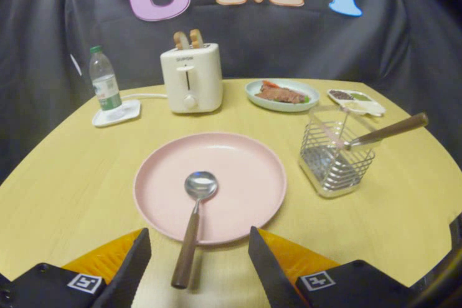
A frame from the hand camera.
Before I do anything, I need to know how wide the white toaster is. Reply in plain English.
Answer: Measured across, the white toaster comes to 12.9 cm.
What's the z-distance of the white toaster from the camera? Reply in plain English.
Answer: The white toaster has a depth from the camera of 39.7 cm.
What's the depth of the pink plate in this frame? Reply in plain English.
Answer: From where the picture was taken, the pink plate is about 33.5 cm away.
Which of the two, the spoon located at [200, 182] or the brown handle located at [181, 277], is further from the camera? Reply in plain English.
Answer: Of the spoon located at [200, 182] and the brown handle located at [181, 277], the one farther from the camera is the spoon.
